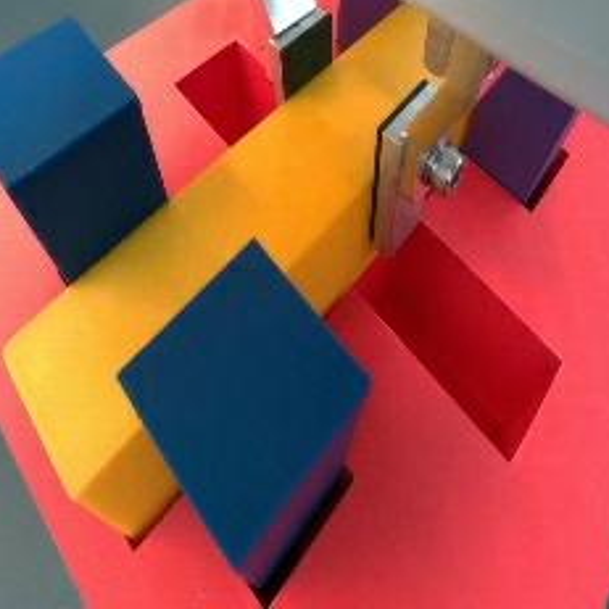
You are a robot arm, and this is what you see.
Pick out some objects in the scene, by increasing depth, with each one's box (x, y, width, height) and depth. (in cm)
1. blue rectangular block: [119, 243, 250, 345]; 6.5 cm
2. purple block: [461, 69, 116, 139]; 14.7 cm

